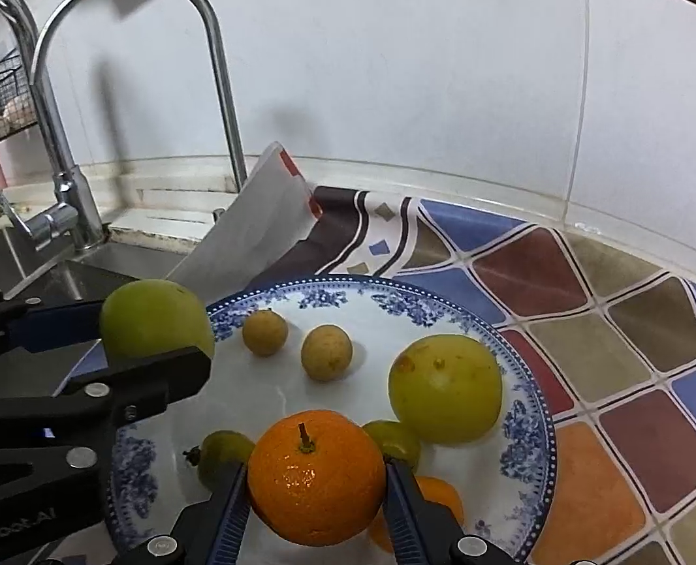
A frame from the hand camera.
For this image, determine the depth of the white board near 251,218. Close to 27.8 centimeters.
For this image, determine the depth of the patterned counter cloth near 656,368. Close to 20.7 centimeters.
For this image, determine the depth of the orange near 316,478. Close to 9.3 centimeters.
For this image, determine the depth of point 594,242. Close to 25.0 centimeters.
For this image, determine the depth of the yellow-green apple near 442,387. Close to 14.8 centimeters.
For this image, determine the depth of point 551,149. Close to 25.6 centimeters.
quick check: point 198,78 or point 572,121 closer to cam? The nearer one is point 572,121.
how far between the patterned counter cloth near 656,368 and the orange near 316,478 Approximately 24.3 centimeters.
